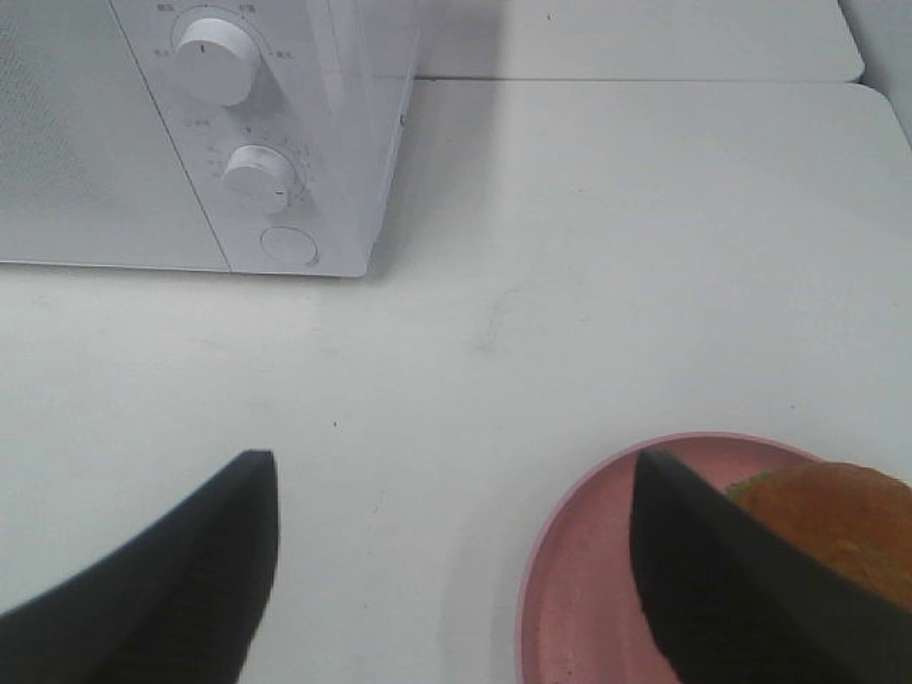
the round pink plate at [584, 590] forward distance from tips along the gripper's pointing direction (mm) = 180
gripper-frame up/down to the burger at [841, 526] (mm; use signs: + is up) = -96
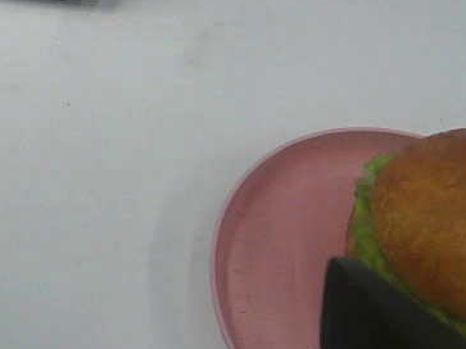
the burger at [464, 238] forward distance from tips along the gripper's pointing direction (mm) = 122
